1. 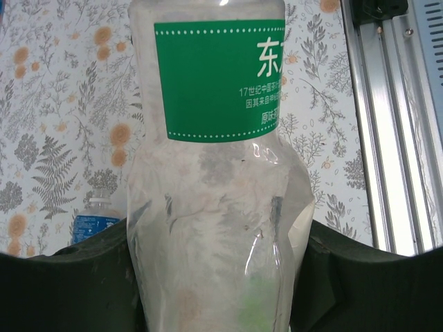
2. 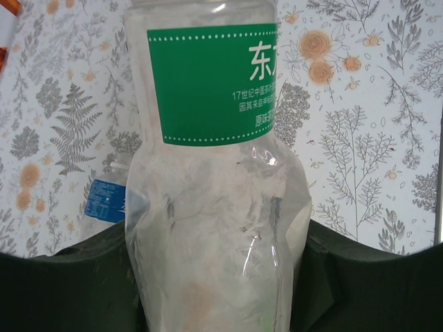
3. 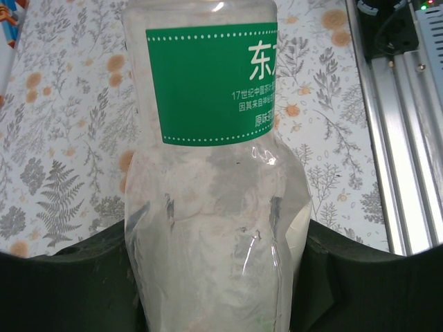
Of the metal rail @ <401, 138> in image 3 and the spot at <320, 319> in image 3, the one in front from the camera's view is the spot at <320, 319> in image 3.
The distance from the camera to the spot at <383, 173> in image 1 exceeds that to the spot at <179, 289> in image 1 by 27.0 cm.
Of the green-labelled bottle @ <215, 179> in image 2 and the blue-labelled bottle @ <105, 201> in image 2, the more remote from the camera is the blue-labelled bottle.
